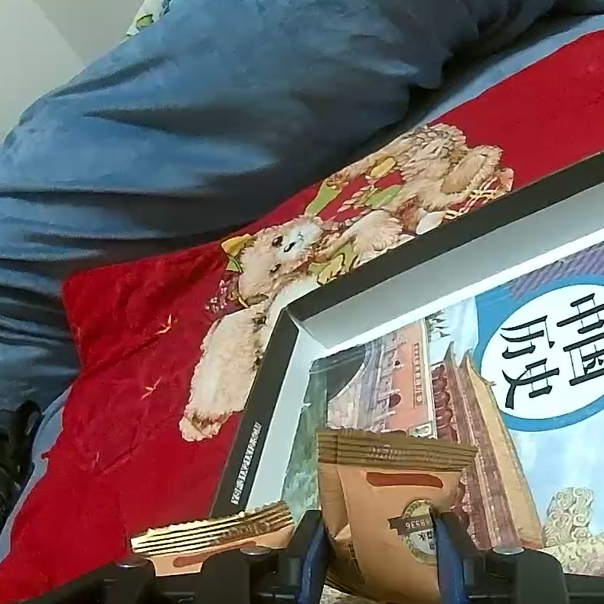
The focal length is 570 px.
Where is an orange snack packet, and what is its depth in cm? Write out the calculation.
Position in the image: (383, 486)
Edge pixels: (364, 596), (399, 432)
Span in the image = √((399 − 364)² + (596 − 432)²) = 168 px
True span ≈ 4.1 cm
Depth = focal length × true span ÷ span in the image = 570 × 4.1 ÷ 168 = 13.9 cm
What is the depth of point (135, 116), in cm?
56.5
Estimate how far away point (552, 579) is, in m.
0.085
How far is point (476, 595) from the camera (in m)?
0.093
